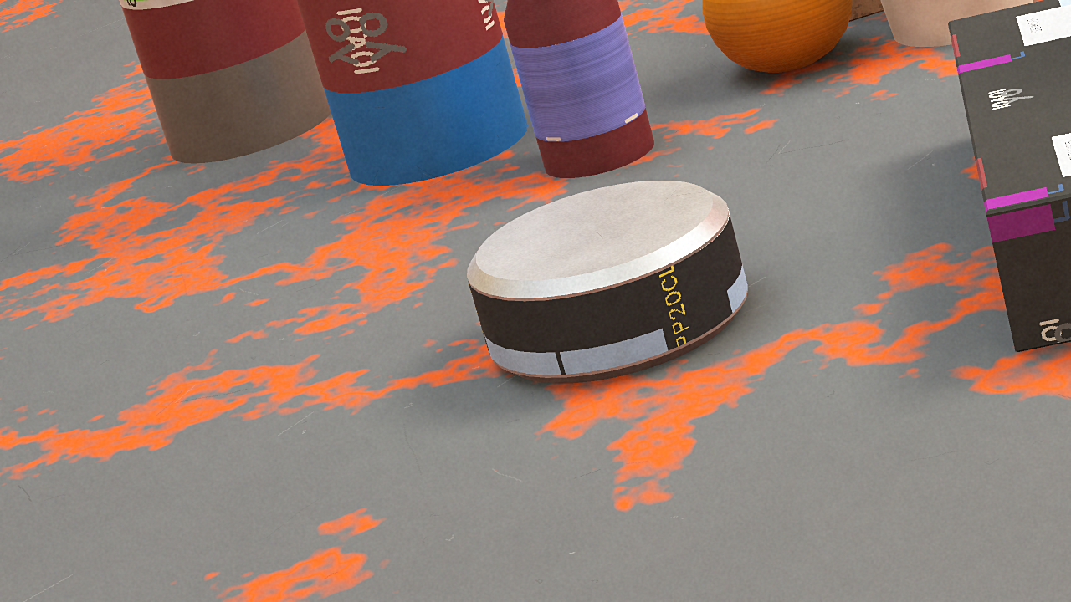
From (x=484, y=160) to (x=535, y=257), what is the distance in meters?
0.232

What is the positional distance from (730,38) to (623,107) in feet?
0.225

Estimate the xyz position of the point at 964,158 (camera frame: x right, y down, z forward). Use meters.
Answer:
(0.147, -0.049, 0.876)

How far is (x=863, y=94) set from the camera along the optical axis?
969 millimetres

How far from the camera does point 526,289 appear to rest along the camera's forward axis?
0.772 m

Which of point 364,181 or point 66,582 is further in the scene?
point 364,181

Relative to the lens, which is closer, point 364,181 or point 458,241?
point 458,241

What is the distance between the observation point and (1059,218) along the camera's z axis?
70.1 centimetres

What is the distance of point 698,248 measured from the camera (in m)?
0.772

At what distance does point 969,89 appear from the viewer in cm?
80.4

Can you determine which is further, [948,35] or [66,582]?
[948,35]

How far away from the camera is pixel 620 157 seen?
3.162 ft

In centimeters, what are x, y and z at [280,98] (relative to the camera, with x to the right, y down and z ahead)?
(-11.2, -8.9, 111.5)

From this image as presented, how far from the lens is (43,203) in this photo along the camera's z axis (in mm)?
1131

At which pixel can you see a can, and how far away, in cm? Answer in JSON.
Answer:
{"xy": [607, 282], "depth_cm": 76.3}

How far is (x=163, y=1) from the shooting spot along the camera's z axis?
3.590ft

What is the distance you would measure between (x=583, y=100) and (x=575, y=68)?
1.3 cm

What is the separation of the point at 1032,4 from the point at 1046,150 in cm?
14.8
